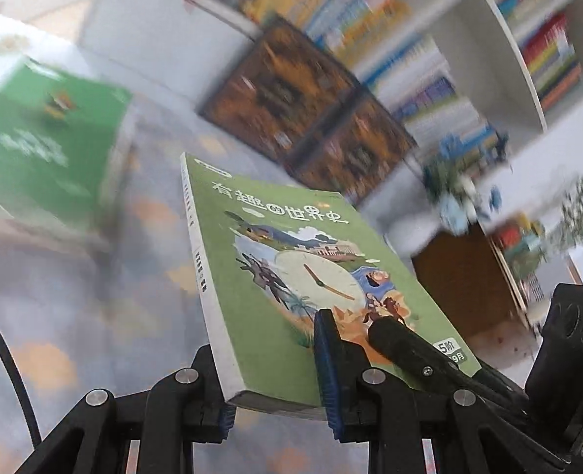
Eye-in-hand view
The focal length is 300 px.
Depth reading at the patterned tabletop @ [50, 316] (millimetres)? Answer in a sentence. In camera coordinates, the patterned tabletop @ [50, 316] has a depth of 196 millimeters.
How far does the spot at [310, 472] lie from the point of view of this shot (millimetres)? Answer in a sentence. The image puts the spot at [310, 472] at a depth of 281 millimeters.
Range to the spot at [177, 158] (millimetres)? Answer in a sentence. By my estimate, the spot at [177, 158] is 412 millimeters from the camera.
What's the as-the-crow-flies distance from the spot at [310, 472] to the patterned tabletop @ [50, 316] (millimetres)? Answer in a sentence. distance from the spot at [310, 472] to the patterned tabletop @ [50, 316] is roughly 326 millimeters
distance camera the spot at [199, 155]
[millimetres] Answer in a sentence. Seen from the camera, the spot at [199, 155] lies at a depth of 450 millimeters.
